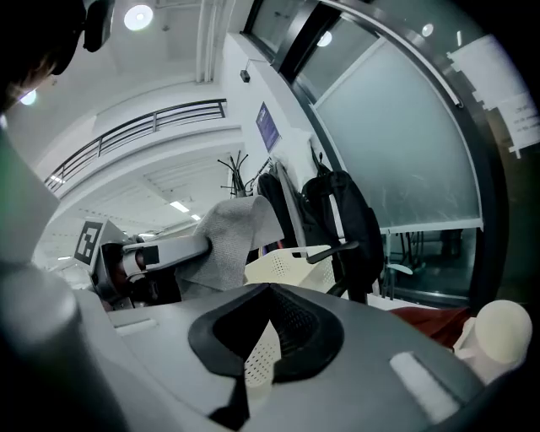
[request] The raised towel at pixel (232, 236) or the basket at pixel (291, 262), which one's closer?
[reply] the raised towel
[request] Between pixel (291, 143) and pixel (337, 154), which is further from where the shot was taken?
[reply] pixel (337, 154)
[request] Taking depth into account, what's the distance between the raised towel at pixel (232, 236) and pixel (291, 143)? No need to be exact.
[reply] ~0.79 meters
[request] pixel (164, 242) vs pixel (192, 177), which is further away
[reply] pixel (192, 177)
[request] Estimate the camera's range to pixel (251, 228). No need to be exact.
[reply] ~0.15 meters
